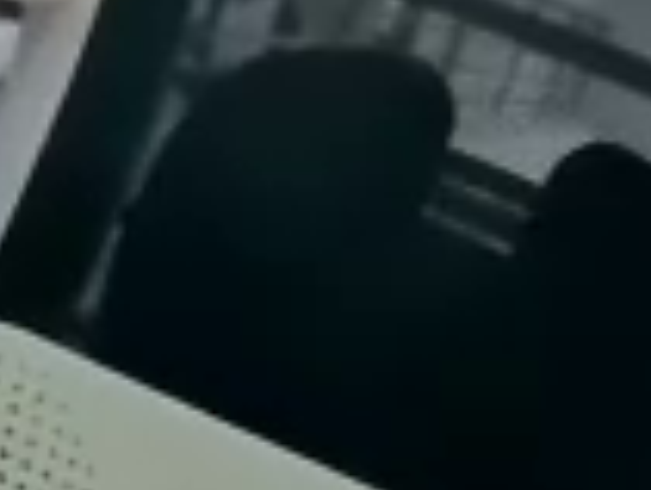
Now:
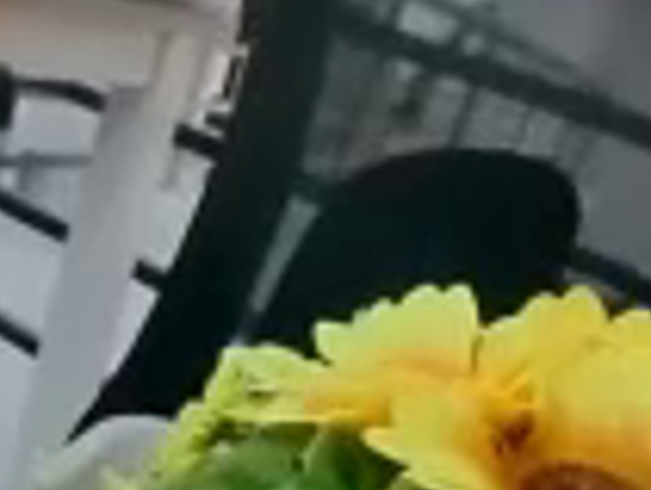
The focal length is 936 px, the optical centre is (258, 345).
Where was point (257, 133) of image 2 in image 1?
[127, 28]
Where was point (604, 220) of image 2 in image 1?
[498, 125]
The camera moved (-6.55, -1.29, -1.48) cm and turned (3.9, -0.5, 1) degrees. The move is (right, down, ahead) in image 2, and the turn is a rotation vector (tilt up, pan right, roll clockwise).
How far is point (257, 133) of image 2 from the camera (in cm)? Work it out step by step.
In image 1: (127, 28)
Lens distortion: too large to triangulate
Estimated depth ≈ 49.5 cm
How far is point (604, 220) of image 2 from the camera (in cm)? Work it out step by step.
In image 1: (498, 125)
Lens distortion: too large to triangulate
Estimated depth ≈ 46.0 cm
